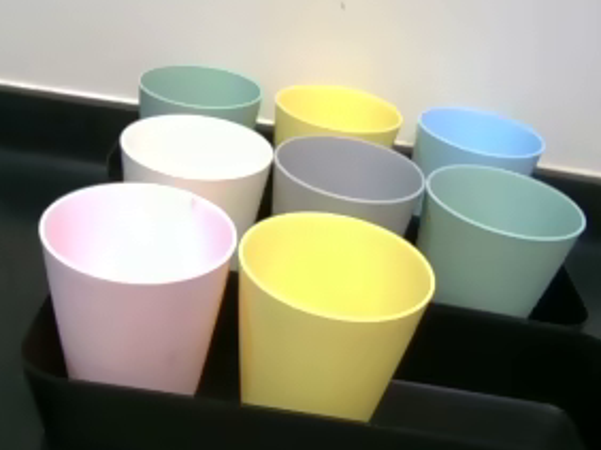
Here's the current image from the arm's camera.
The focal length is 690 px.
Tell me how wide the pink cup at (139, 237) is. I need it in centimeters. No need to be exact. Approximately 6 cm.
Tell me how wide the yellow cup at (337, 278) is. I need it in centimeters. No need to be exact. Approximately 7 cm.
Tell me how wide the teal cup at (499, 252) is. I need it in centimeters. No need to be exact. Approximately 7 cm.
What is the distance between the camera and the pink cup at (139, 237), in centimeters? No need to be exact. Approximately 30 cm.
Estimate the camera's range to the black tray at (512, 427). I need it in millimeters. Approximately 332 mm.
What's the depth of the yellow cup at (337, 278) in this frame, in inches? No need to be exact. Approximately 12 in.
